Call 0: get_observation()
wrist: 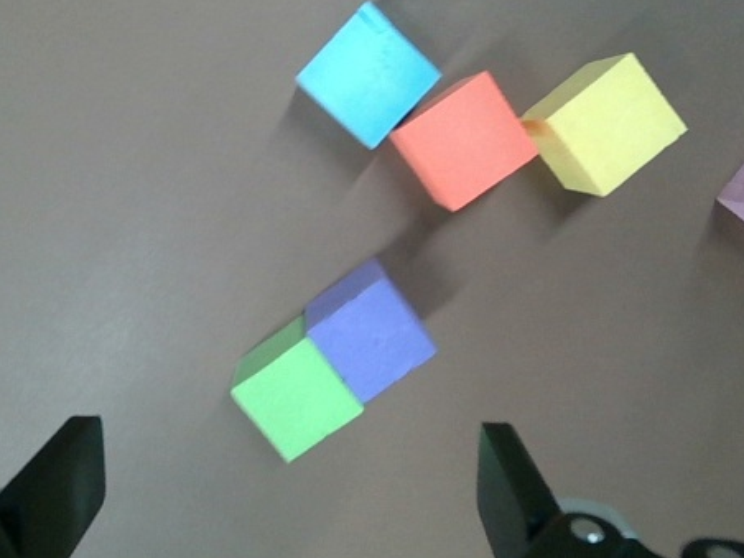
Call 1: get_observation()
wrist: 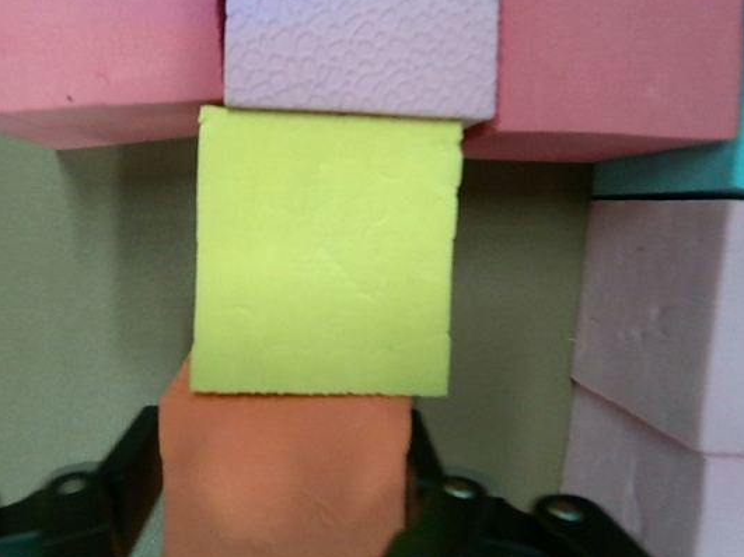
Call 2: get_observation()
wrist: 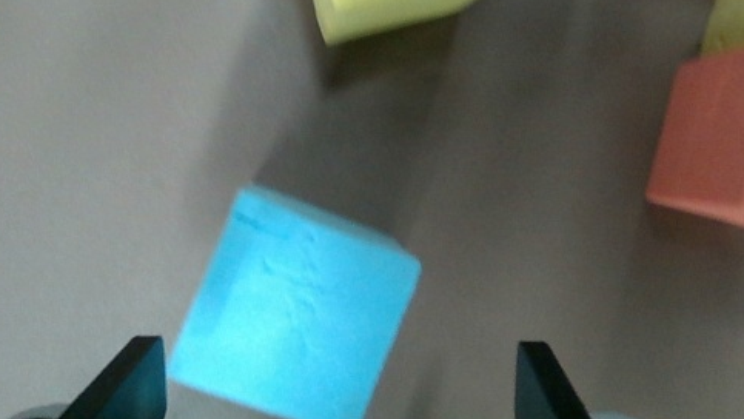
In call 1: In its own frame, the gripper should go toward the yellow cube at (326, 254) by 1.3cm to the right and 6.4cm up.
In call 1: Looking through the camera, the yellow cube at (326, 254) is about 12.2cm away.
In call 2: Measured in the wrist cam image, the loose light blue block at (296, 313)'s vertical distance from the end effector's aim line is 1.0cm up.
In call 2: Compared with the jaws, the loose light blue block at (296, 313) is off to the left.
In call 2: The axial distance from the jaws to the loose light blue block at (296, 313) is 1.9cm.
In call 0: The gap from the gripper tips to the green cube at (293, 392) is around 23.4cm.
